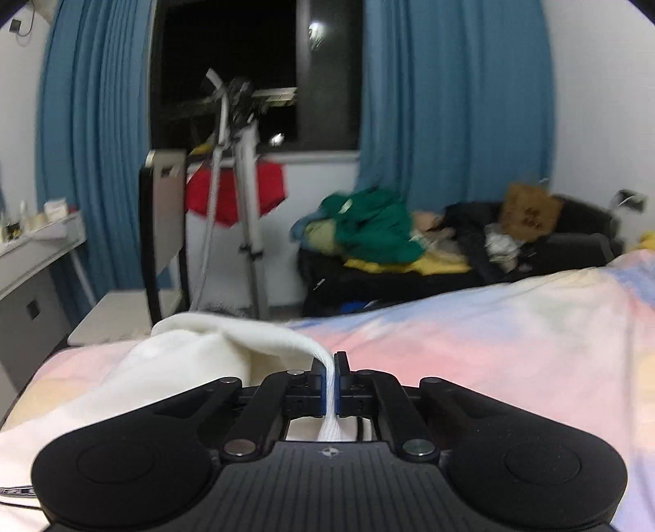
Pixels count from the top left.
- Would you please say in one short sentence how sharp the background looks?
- The background looks soft and slightly blurry.
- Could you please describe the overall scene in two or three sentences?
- A black gripper reaches over a bed with a pastel cover and is holding white fabric. Behind the bed are a chair, a metal stand with something red near it, and a dark piece of furniture piled with clothes and a cardboard box. Blue curtains hang on either side of a dark window, with a white desk or table at the left.
- Looking at this photo, what's the depth of the spot at pixel (199,189)?
- 1144 mm
- The pastel bedspread @ (491,347) or the point @ (246,196): which one is nearer the camera?
- the pastel bedspread
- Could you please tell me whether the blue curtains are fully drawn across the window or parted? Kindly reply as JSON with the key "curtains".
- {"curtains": "parted"}
- Looking at this photo, what's the depth of the chair @ (163,229)?
- 875 mm
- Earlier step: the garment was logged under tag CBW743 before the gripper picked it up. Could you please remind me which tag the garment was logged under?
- Tag CBW743
